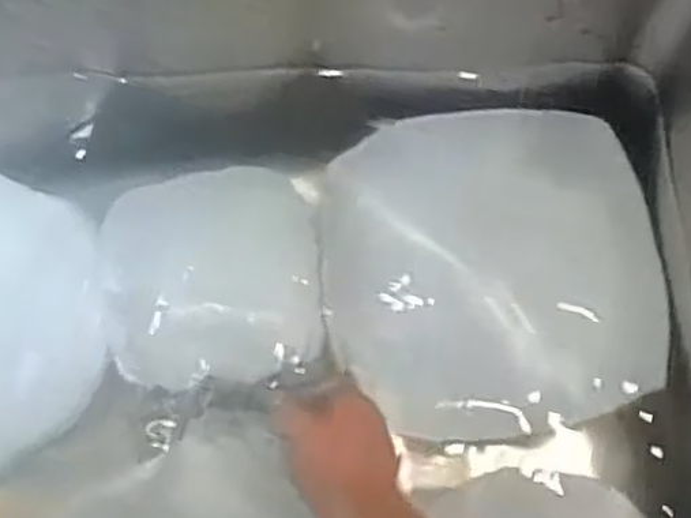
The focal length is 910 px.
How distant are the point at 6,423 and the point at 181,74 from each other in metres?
0.265

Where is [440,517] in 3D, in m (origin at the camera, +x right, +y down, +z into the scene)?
(0.062, 0.168, 0.594)

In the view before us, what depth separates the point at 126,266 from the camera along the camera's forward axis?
66.7cm

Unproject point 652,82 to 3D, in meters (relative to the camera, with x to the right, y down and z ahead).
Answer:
(0.200, -0.115, 0.590)

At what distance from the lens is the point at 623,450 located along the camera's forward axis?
583 mm

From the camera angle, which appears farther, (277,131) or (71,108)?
(277,131)

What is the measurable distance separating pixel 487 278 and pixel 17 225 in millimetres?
338

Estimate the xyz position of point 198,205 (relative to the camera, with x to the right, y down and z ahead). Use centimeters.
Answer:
(-10.5, -3.9, 65.7)

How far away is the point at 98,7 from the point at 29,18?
41mm

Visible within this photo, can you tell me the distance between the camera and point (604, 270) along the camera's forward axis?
2.033 ft

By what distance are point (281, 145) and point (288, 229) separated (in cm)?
8.0

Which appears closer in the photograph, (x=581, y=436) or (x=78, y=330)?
(x=581, y=436)

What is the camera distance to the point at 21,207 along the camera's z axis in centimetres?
66.6

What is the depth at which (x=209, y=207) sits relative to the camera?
65.6cm

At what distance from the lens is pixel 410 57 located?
1.920ft

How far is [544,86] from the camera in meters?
0.613

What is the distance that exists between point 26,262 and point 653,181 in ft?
1.457

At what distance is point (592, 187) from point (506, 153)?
0.207ft

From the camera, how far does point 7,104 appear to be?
0.609m

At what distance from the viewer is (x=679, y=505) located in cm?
57.1
